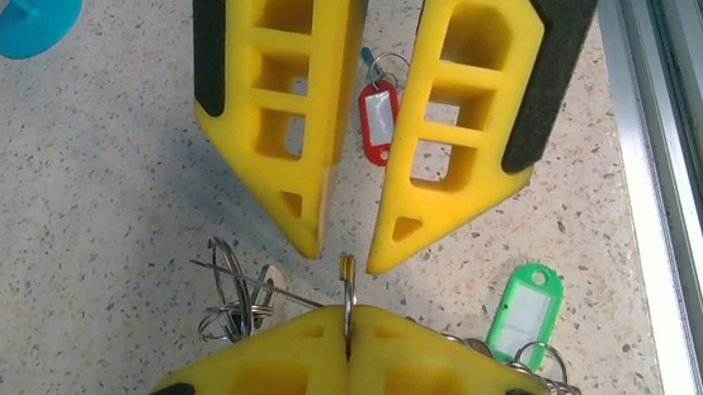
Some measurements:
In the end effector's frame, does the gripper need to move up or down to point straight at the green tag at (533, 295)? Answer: down
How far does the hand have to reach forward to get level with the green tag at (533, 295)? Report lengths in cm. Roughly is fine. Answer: 10 cm
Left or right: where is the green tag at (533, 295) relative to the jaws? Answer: right
